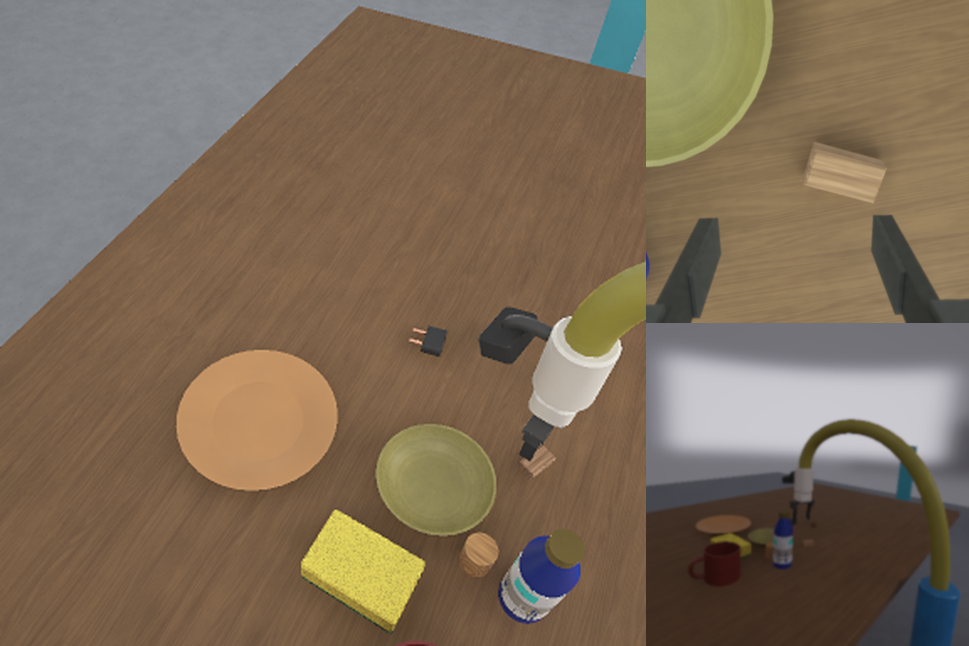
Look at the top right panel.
Operator: Fingertips to the bowl, what's the distance? Tell me briefly.
Robot: 11.6 cm, roughly.
Operator: Can you tell me the distance from the gripper's fingers to the block? Tell me briefly.
Robot: My estimate: 7.8 cm.
